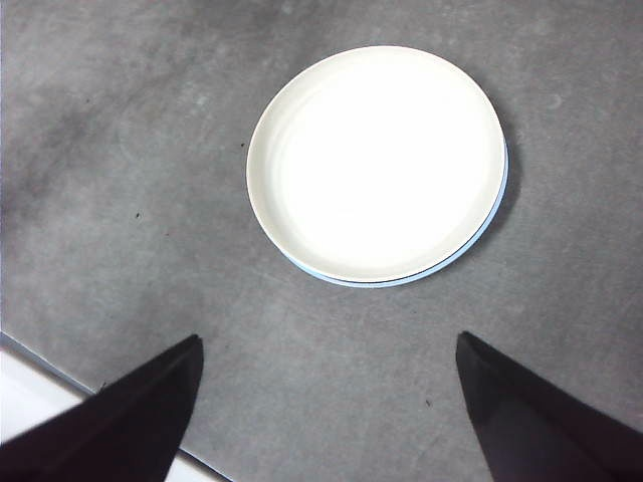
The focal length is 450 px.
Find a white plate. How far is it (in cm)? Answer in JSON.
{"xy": [377, 161], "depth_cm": 39.1}
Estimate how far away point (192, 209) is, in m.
0.423
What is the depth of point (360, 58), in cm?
40.7
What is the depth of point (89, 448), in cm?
7.5
